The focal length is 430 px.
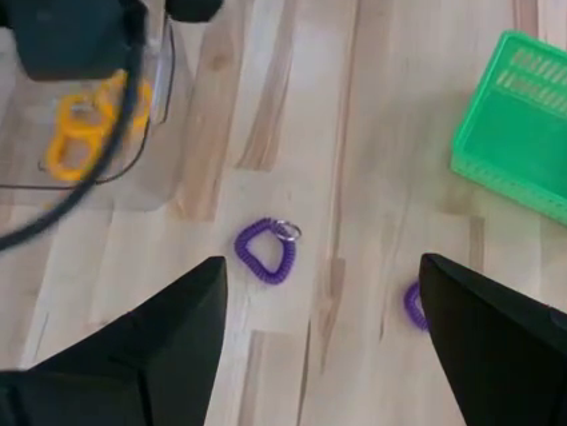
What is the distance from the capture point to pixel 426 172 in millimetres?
360

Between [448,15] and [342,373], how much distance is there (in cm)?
33.0

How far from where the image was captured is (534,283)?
0.334 m

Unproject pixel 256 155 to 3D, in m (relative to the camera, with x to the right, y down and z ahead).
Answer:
(-0.023, -0.050, 0.373)

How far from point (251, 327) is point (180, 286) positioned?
0.264 meters

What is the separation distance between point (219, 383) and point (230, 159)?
0.593ft

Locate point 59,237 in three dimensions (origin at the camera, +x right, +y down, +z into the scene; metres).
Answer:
(-0.189, 0.020, 0.367)

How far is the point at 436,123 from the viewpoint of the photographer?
37.0cm

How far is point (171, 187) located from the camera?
0.371 m

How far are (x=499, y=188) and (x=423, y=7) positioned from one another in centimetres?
18.7

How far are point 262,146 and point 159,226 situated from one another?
0.110m

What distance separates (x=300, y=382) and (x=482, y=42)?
0.334 meters

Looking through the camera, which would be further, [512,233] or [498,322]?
[512,233]

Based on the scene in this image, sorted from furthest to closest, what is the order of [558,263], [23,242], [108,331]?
[23,242] > [558,263] > [108,331]

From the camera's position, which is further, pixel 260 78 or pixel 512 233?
pixel 260 78

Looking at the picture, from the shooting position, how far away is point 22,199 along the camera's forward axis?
0.376 metres

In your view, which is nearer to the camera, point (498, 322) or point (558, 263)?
point (498, 322)

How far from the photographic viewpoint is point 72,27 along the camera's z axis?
201 millimetres

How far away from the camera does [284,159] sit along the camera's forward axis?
14.58 inches

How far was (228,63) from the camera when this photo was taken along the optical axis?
0.396 metres

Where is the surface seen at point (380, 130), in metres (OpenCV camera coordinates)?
(0.084, -0.072, 0.371)

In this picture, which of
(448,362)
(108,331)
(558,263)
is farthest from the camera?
(558,263)

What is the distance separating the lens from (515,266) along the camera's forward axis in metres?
0.338
